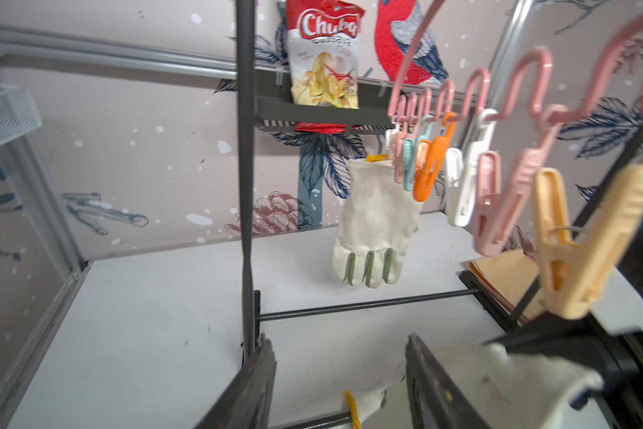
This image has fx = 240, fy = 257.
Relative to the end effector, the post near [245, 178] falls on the left.
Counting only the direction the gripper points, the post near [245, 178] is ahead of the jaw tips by 0.17 meters.
